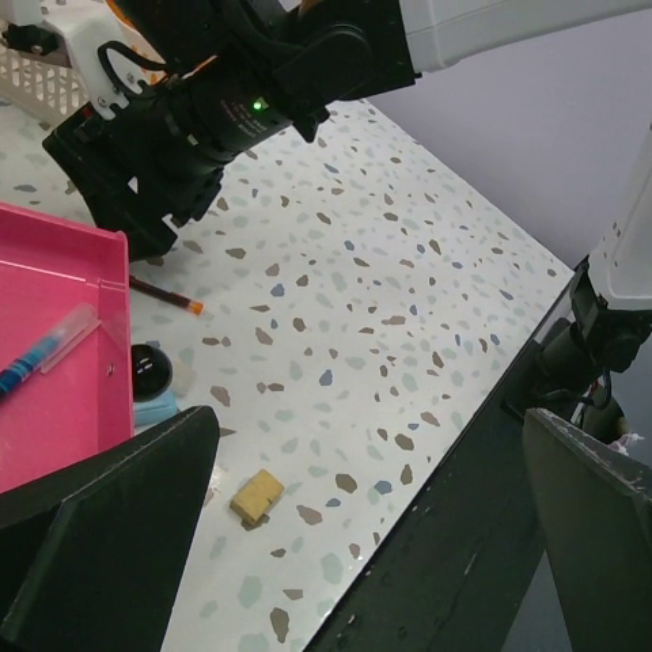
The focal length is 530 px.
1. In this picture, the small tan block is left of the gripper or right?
Left.
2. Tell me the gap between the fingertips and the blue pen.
7.7 in.
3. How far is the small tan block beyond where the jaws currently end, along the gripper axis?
3.2 in.
